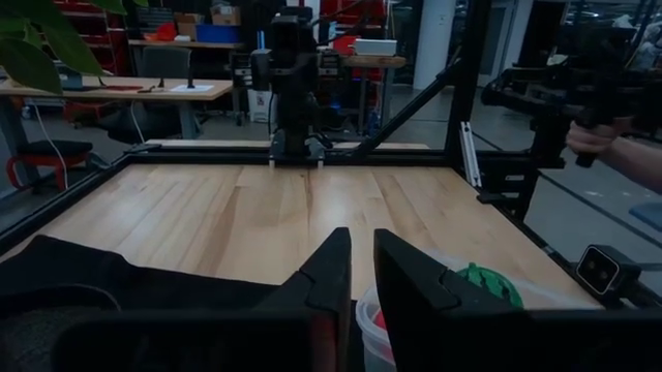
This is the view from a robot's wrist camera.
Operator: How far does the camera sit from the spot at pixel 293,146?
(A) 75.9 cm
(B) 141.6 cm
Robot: (A)
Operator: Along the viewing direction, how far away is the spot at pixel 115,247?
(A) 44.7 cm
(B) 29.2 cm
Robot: (A)
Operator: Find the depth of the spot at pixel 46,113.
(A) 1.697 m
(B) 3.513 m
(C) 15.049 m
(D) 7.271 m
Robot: (B)
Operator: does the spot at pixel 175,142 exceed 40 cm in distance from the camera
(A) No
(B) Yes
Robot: (B)
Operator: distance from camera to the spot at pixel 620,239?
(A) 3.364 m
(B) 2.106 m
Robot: (B)
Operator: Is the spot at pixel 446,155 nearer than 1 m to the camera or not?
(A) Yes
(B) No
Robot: (A)
